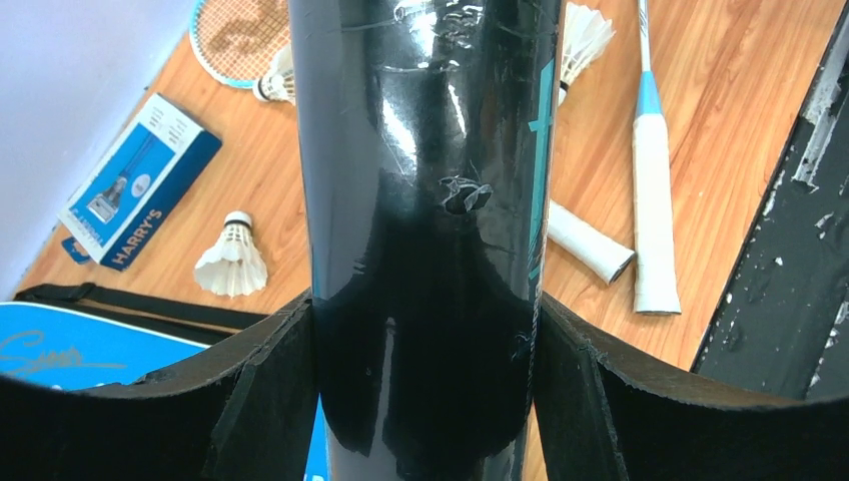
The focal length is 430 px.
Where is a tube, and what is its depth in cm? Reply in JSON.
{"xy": [426, 75], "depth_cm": 8.3}
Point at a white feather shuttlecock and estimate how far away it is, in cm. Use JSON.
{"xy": [275, 85], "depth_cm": 46.3}
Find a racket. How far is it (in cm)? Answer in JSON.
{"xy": [239, 34], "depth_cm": 55.1}
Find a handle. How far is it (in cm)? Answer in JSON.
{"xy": [656, 288], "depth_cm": 31.0}
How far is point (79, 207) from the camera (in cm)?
50.6
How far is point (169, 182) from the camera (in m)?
0.484
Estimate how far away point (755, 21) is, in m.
0.367
